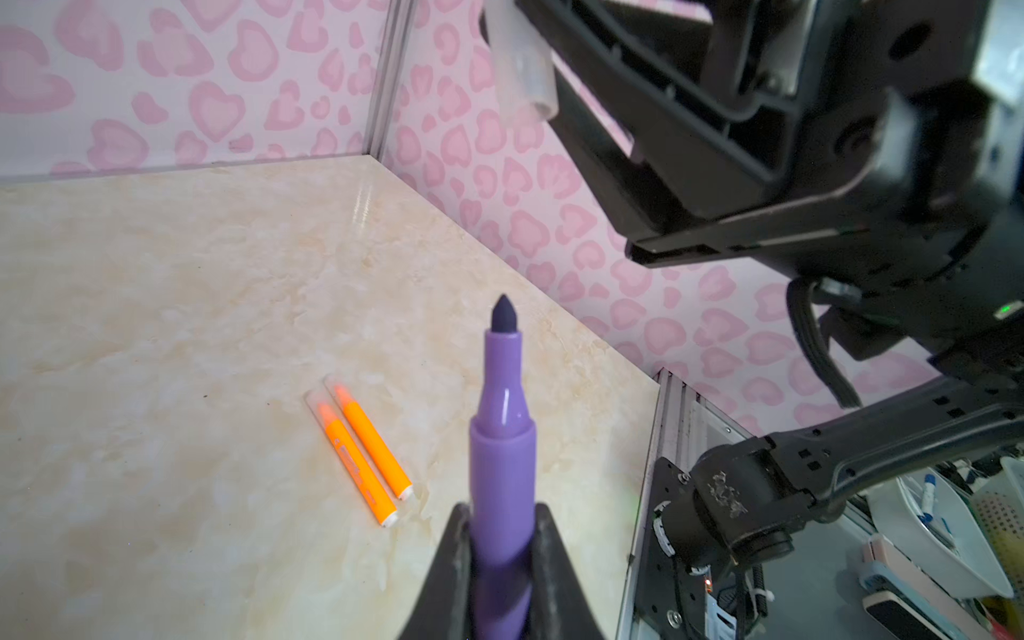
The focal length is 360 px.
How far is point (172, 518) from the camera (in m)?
0.246
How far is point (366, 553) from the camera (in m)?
0.280
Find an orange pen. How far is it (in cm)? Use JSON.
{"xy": [318, 401], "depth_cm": 34.1}
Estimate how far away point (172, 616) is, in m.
0.216
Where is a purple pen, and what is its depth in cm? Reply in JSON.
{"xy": [503, 430], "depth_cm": 7.1}
